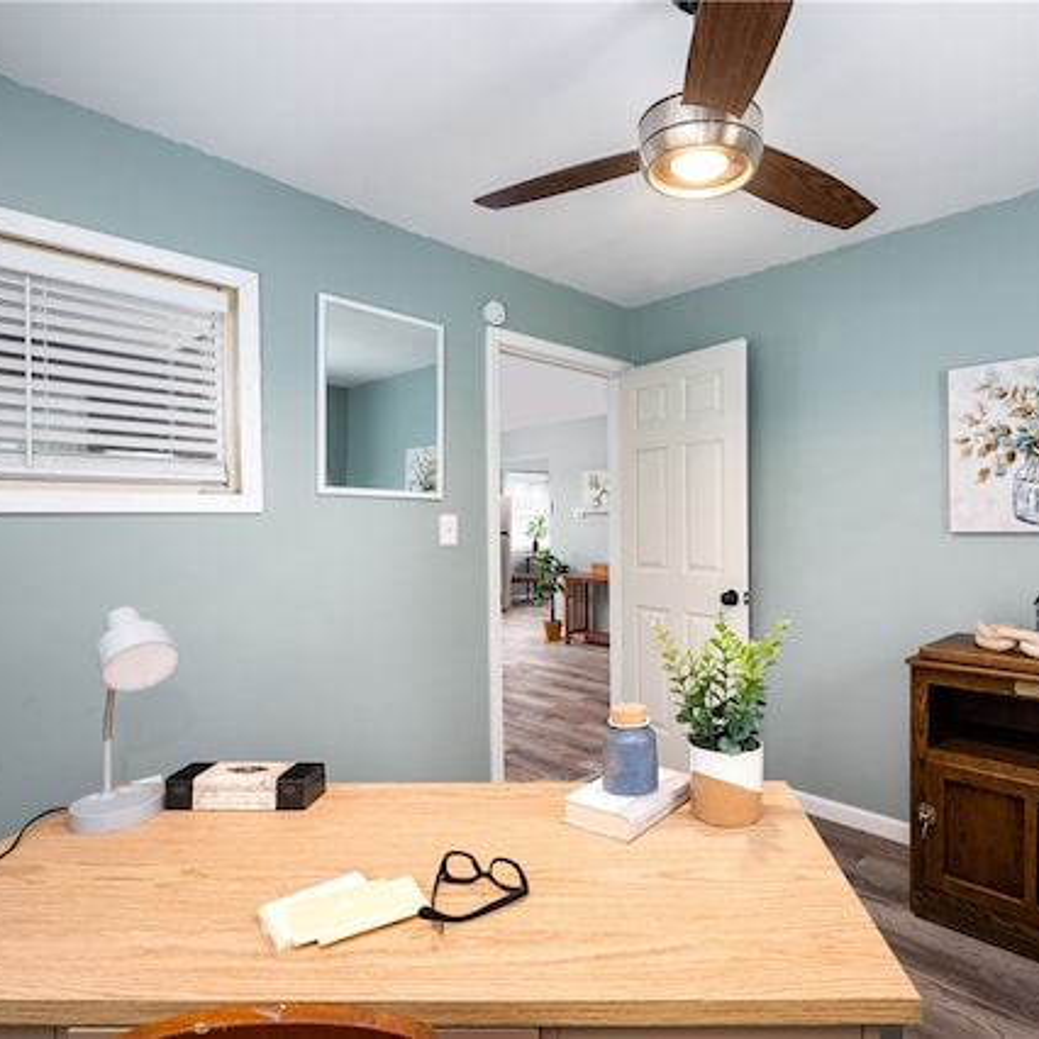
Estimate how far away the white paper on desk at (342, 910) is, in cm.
89.8
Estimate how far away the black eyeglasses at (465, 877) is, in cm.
100.4
